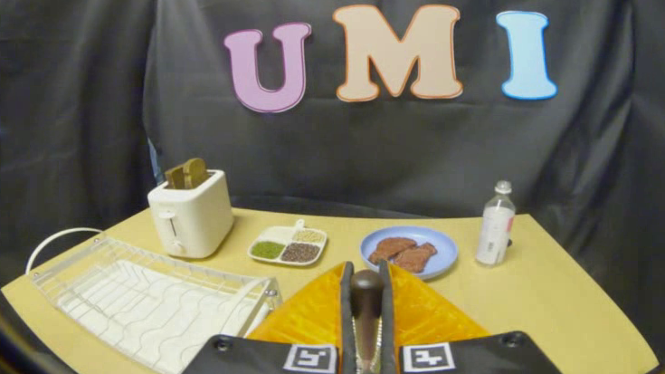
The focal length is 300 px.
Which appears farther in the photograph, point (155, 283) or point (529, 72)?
point (529, 72)

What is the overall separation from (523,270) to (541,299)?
10.3 cm

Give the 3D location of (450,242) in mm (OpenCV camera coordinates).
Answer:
(251, 145, 602)

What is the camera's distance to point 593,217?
2.343 feet

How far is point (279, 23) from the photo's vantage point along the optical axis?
2.541ft

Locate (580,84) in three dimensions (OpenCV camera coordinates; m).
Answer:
(0.720, -0.319, 0.590)

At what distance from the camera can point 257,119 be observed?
0.91 m

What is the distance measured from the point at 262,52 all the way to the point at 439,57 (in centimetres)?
53.8

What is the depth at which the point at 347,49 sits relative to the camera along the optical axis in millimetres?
767

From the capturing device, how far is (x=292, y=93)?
851 mm

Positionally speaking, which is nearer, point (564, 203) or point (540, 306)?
point (540, 306)

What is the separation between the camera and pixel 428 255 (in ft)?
1.90

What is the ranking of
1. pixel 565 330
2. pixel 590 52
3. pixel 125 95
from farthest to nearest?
pixel 125 95, pixel 590 52, pixel 565 330

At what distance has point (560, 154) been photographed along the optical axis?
0.70 meters

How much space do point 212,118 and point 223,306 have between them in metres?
0.73

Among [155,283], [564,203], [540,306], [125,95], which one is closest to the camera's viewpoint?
[540,306]

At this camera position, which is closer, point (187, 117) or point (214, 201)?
point (214, 201)

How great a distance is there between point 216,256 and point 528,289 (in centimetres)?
66.6

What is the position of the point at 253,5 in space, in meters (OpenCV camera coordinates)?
(-0.278, -0.649, 0.762)

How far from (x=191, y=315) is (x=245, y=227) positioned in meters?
0.39

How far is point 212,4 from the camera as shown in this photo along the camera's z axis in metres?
0.78

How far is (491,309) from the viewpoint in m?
0.42

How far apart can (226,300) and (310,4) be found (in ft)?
2.96
